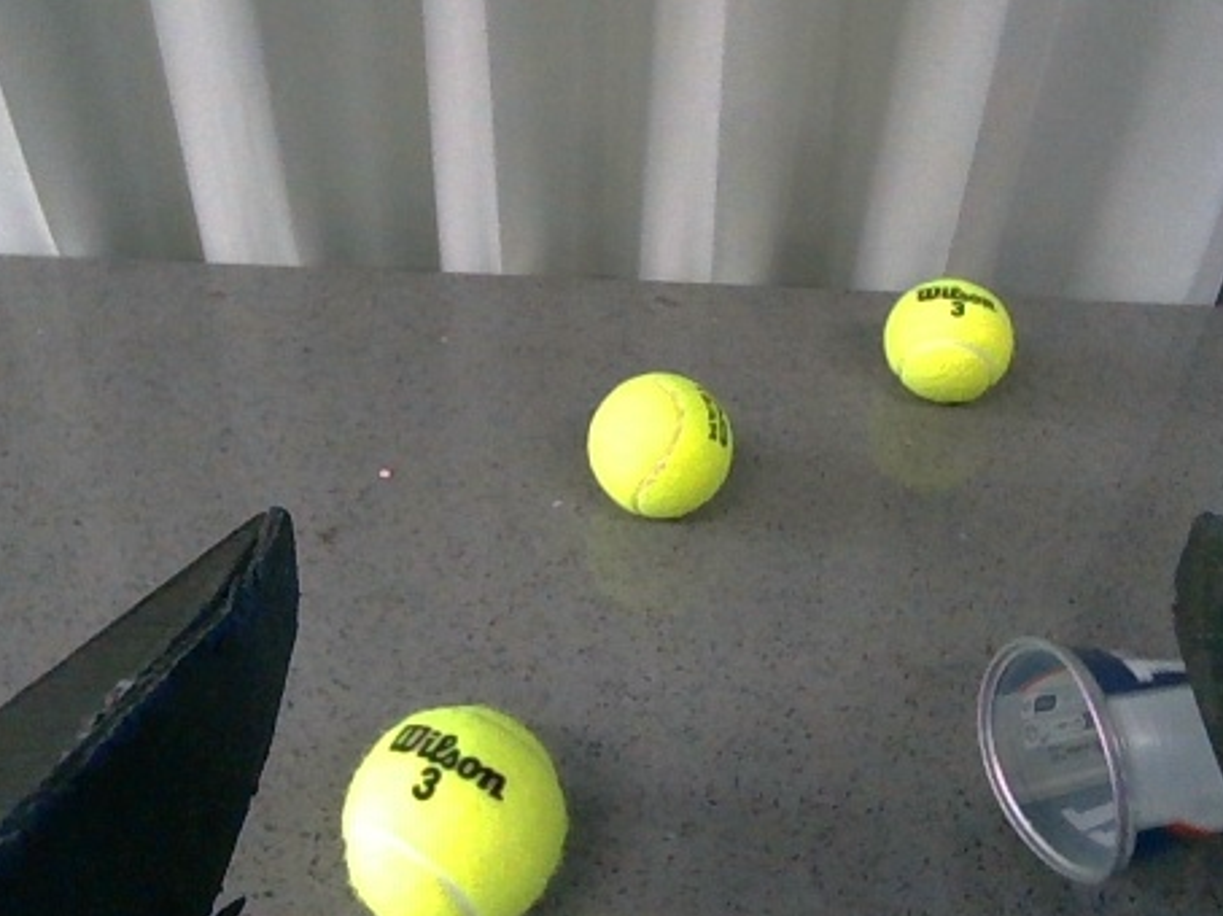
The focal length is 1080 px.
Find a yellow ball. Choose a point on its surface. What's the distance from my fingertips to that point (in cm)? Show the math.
Where the fingertips would meet: at (723, 557), depth ~ 10.2 cm
Yellow ball: at (453, 806), depth ~ 31.1 cm
Forward = object depth - fingertip depth = 31.1 - 10.2 = 20.9 cm
Right of the fingertips ~ -6.0 cm
Down from the fingertips ~ 11.7 cm
Straight-line distance = sqrt(forward**2 + right**2 + down**2) = sqrt(20.9**2 + (-6.0)**2 + 11.7**2) = 24.7 cm
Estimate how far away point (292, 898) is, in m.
0.344
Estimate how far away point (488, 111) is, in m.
0.640
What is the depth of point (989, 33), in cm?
61.5
